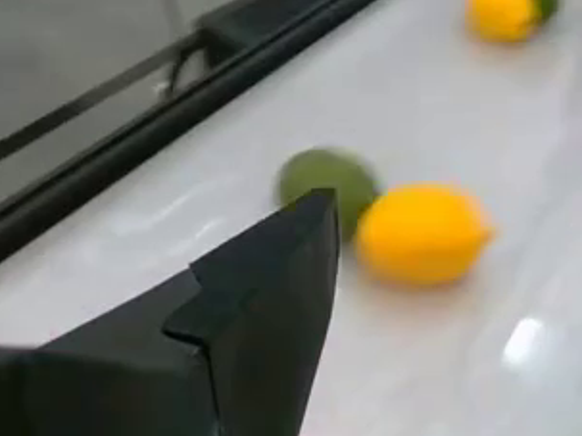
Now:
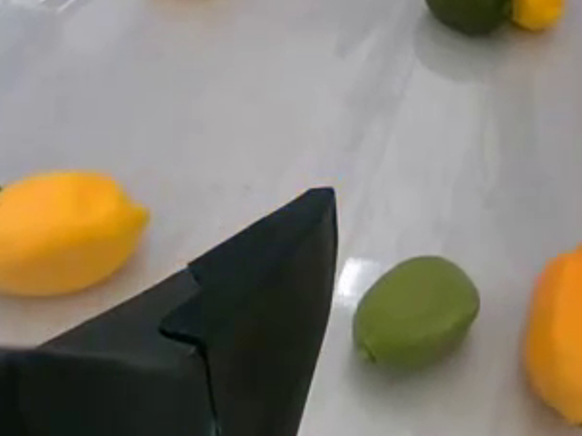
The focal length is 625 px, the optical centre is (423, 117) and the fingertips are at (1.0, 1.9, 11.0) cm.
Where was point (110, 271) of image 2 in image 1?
[460, 273]
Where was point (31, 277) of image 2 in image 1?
[404, 264]
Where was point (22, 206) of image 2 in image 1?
[408, 205]
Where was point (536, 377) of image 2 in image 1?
out of view
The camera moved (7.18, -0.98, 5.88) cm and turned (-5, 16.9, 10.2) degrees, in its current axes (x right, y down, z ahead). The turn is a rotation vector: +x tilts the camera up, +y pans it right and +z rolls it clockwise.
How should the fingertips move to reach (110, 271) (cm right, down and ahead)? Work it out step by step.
Same point in image 1: (460, 273)
Lens distortion: small
With the camera's turn undone = (460, 273) rotated by (5, -16.9, -10.2) degrees = (297, 226)
Disparity in x = 297 - 110 = 187 px
Pixels from centre = 297 - 423 = -126 px
Depth = (focal length * move right - pixels from centre * move ahead) / disparity = (625 * 7.18 - (-126) * 5.88) / 187 = (4487.5 - (-740.88)) / 187 = 5228.38 / 187 = 28.0 cm
Right of the camera ~ -14.2 cm
Down from the camera ~ 7.0 cm
Offset = (right, down, depth) - fingertips = (-14.2, 7.0, 28.0) - (1.0, 1.9, 11.0) = (-15.2, 5.1, 17.0) cm
Between the fingers? no
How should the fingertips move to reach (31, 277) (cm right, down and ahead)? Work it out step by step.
Same point in image 1: (404, 264)
Lens distortion: small
With the camera's turn undone = (404, 264) rotated by (5, -16.9, -10.2) degrees = (238, 231)
Disparity in x = 238 - 31 = 207 px
Pixels from centre = 238 - 423 = -185 px
Depth = (focal length * move right - pixels from centre * move ahead) / disparity = (625 * 7.18 - (-185) * 5.88) / 207 = (4487.5 - (-1087.8)) / 207 = 5575.3 / 207 = 26.9 cm
Right of the camera ~ -17.1 cm
Down from the camera ~ 7.0 cm
Offset = (right, down, depth) - fingertips = (-17.1, 7.0, 26.9) - (1.0, 1.9, 11.0) = (-18.1, 5.1, 15.9) cm
Between the fingers? no
